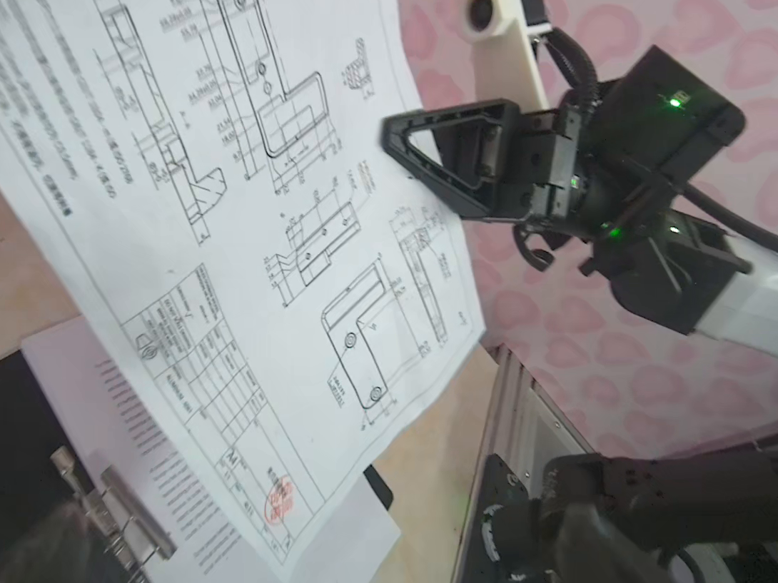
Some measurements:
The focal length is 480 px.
Prompt: To keep a napkin apart from the metal spine clip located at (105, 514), which side of the photo, right or left, should it be placed on?
Response: right

Prompt: Would an arrow drawn from the gripper pointing away from the metal spine clip aim to the right or left?
Response: right

